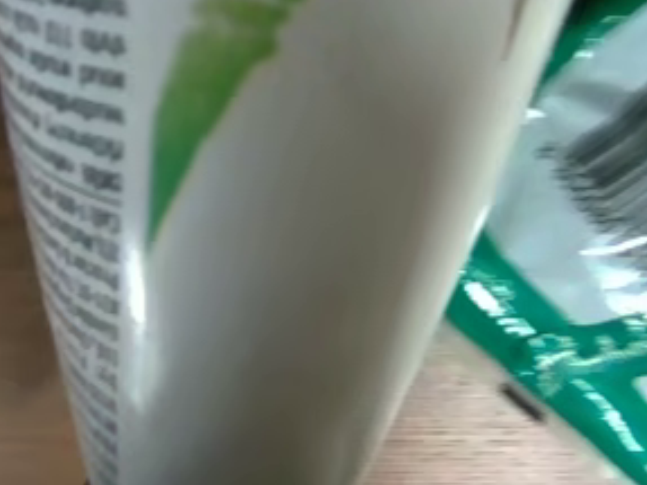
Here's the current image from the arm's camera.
* **estimated 3D distance, the surface at [451, 461] to the surface at [645, 454]:** 4.4 cm
* **estimated 3D distance, the surface at [609, 136] to the surface at [59, 436]:** 14.4 cm
* **estimated 3D distance, the surface at [204, 427] to the surface at [490, 429]:** 14.8 cm
* **the surface at [616, 411] depth:** 17.7 cm
* **estimated depth of the surface at [204, 427]:** 6.0 cm
* **estimated depth of the surface at [645, 454]:** 18.7 cm
* **sensor-to-surface at [451, 461] distance:** 20.1 cm
* **camera range to the surface at [59, 436]:** 18.4 cm
